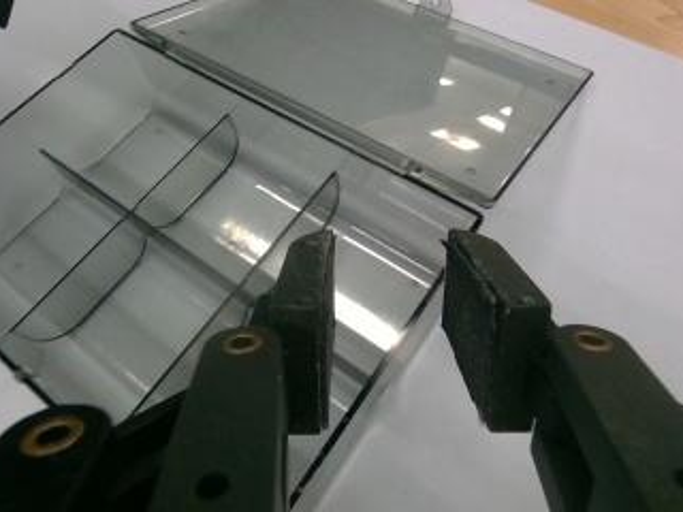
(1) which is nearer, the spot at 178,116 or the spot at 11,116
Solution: the spot at 11,116
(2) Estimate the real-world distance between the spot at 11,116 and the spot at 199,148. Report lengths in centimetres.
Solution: 7.3 cm
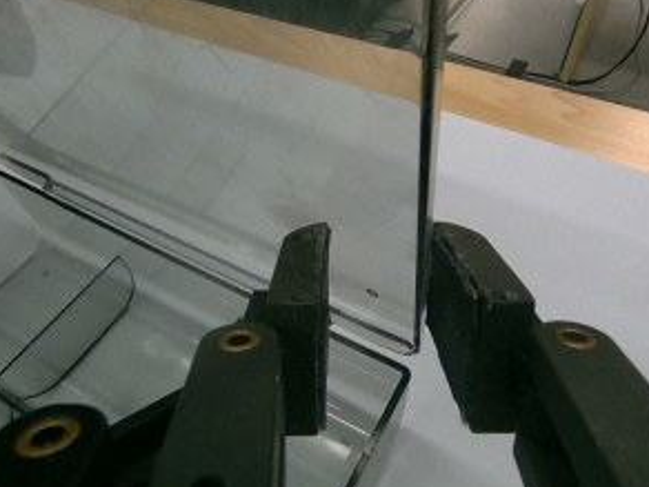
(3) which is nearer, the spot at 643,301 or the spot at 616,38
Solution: the spot at 643,301
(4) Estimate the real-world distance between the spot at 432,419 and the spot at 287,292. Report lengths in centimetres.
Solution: 11.2 cm
